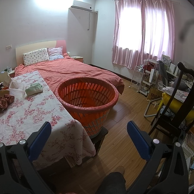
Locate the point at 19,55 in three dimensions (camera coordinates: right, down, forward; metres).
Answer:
(-1.894, -1.054, 1.483)

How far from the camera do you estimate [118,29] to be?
2087 millimetres

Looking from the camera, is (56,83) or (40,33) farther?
(40,33)

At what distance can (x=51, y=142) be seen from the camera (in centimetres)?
18.9

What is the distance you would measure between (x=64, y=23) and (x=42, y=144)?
304.7cm

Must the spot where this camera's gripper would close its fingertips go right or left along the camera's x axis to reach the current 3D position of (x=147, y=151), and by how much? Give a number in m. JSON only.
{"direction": "right", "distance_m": 0.054}

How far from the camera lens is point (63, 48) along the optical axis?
2268 mm

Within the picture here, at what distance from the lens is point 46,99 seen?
0.928 ft

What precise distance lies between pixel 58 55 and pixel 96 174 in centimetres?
259.7

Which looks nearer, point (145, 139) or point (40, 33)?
point (145, 139)

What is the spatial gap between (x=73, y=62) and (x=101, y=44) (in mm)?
1564

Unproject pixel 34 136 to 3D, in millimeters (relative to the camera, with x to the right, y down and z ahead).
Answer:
(-58, 37, 65)

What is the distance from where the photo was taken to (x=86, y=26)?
2461mm

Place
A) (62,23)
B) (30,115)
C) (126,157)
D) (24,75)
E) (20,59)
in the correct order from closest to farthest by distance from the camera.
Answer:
(30,115) < (24,75) < (126,157) < (20,59) < (62,23)

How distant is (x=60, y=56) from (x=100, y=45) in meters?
1.47

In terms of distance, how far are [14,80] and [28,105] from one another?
35.5 centimetres

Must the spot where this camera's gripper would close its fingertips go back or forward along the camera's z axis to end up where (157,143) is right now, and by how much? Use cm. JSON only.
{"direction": "back", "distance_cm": 6.9}

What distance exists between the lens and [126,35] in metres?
2.00

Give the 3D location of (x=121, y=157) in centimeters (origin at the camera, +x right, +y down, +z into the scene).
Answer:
(27.3, 62.9, 78.4)

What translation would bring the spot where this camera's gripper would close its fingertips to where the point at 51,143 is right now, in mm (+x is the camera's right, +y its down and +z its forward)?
(-103, 81, 62)

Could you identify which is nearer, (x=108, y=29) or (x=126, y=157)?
(x=126, y=157)

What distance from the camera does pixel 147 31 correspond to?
1.53m

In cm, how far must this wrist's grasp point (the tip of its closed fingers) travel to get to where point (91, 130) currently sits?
28.8

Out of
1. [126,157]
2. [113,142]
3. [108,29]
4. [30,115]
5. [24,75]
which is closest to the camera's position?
[30,115]

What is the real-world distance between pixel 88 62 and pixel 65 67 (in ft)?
6.59

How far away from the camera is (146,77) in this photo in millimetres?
1805

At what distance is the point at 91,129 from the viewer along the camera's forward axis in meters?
0.38
